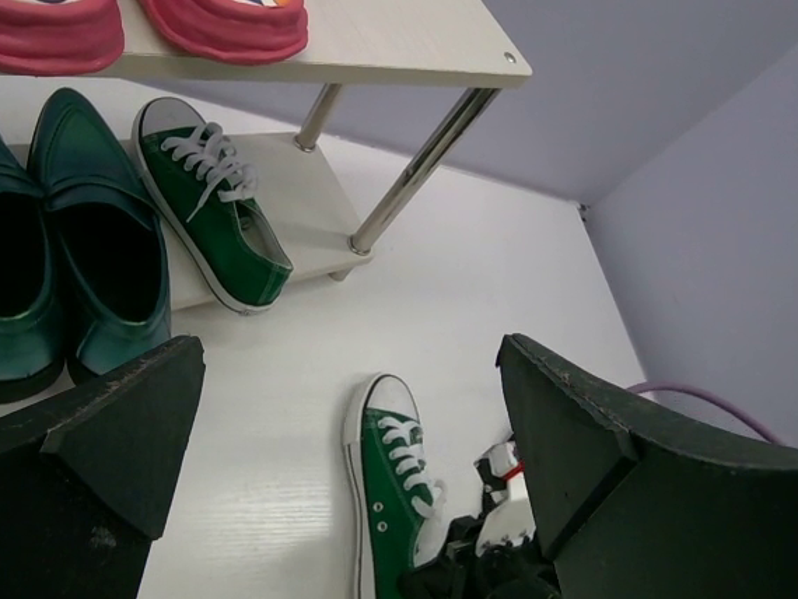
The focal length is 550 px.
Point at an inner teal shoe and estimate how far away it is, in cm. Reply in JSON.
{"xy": [102, 221], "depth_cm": 42.6}
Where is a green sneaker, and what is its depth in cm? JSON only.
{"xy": [202, 186], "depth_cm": 51.8}
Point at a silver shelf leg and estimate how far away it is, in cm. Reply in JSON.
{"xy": [475, 101], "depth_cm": 47.2}
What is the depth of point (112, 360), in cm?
38.7
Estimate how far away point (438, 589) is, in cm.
42.2
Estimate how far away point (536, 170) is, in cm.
97.6
